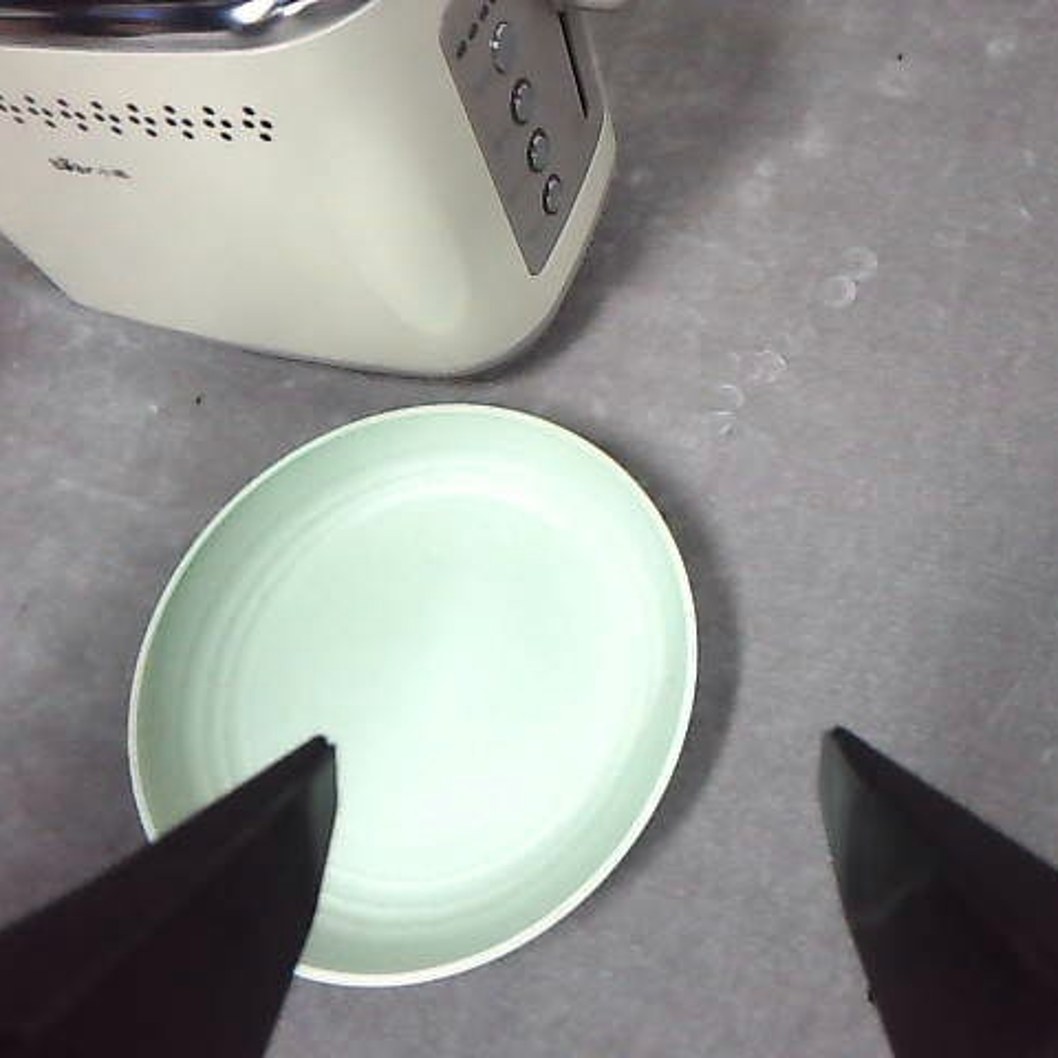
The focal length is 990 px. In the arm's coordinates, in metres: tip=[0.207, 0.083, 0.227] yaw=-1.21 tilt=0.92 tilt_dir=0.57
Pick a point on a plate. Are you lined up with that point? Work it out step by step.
Plate: pixel (430, 640)
Going straight down, the gripper lands at: (755, 961)
Offset right in the image ≈ -0.107 m
Offset up in the image ≈ 0.109 m
Image right, in the arm's axes = (cos(yaw), sin(yaw)) = (cos(-1.21), sin(-1.21)) = (0.353, -0.936)
Image up, in the arm's axes = (-sin(yaw), cos(yaw)) = (0.936, 0.353)
Move = offset right × image right + offset up × image up = -0.107 × (0.353, -0.936) + 0.109 × (0.936, 0.353) = (0.064, 0.139) m
New position = tip + move = (0.207, 0.083) + (0.064, 0.139) = (0.271, 0.222) m
Distance to move = √(0.064² + 0.139²) = 0.153 m
Lined up (within 0.02 m)? 0.153 ≥ 0.02, so no
